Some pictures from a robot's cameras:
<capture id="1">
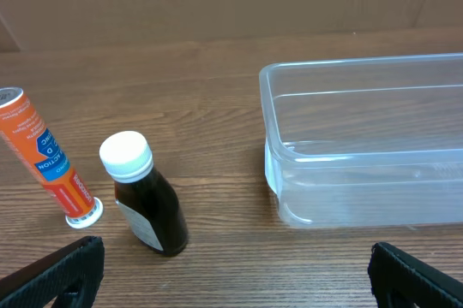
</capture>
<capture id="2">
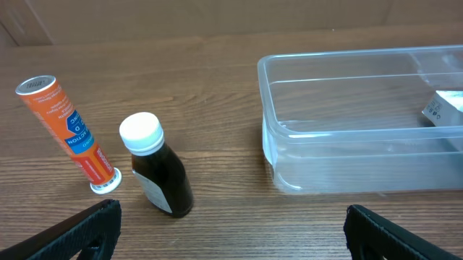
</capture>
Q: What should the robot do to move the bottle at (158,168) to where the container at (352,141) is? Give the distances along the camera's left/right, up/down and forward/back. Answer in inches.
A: Right 6.1 inches / up 0.9 inches / back 0.2 inches
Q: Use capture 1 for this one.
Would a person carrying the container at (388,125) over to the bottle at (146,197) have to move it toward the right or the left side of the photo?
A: Left
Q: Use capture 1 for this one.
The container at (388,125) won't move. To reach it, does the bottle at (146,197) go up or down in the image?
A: Up
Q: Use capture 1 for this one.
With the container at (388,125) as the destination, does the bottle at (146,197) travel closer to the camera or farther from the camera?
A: Farther
